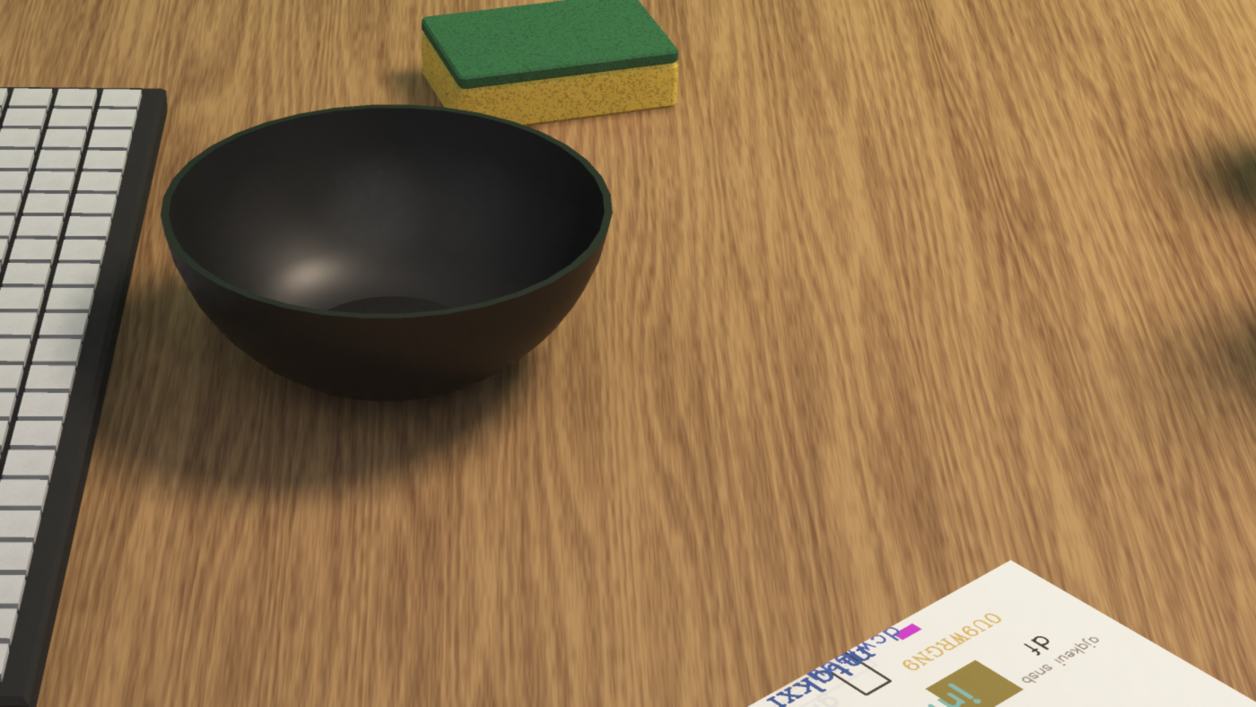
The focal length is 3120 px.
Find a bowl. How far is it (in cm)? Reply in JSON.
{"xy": [387, 245], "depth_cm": 122.7}
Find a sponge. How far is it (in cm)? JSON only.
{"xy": [551, 60], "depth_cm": 134.4}
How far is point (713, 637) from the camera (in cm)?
103.4
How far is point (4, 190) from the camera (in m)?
1.255
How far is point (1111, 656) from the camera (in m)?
1.030
